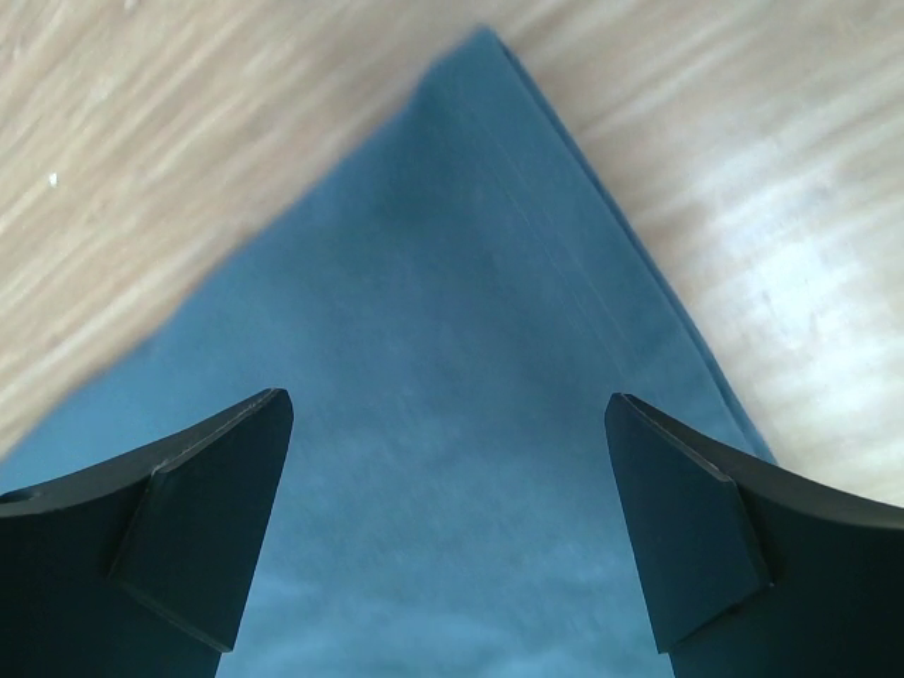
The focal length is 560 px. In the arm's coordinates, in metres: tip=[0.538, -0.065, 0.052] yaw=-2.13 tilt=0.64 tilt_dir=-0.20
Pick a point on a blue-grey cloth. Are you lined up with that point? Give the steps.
Blue-grey cloth: pixel (449, 307)
Going straight down, the gripper lands at: (469, 369)
Error right in the image ≈ -0.006 m
Error up in the image ≈ 0.020 m
Image right, in the arm's axes = (cos(yaw), sin(yaw)) = (cos(-2.13), sin(-2.13)) = (-0.531, -0.848)
Image up, in the arm's axes = (-sin(yaw), cos(yaw)) = (0.848, -0.531)
Move = error right · image right + error up · image up = -0.006 · (-0.531, -0.848) + 0.020 · (0.848, -0.531) = (0.020, -0.006) m
Target = tip + move = (0.538, -0.065) + (0.020, -0.006) = (0.558, -0.071) m
Distance to move = √(0.020² + (-0.006)²) = 0.021 m
Lined up (within 0.02 m)? 0.021 ≥ 0.02, so no
